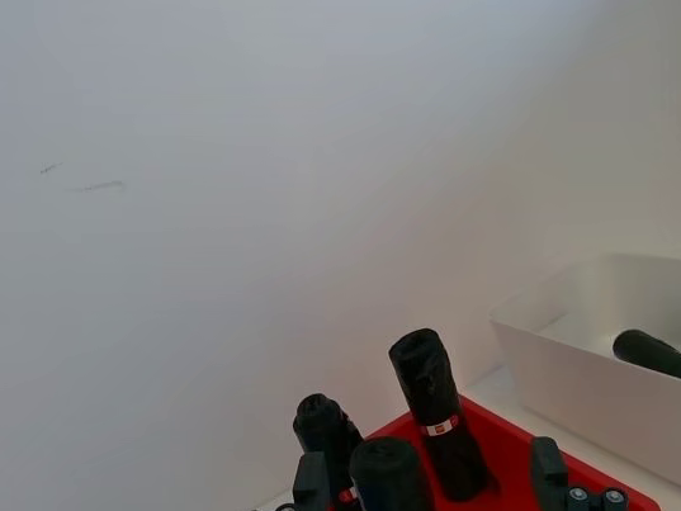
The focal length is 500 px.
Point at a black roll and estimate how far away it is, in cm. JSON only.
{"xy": [419, 355], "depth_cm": 39.3}
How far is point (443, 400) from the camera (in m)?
0.406
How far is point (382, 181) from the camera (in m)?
0.534
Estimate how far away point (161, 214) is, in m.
0.439
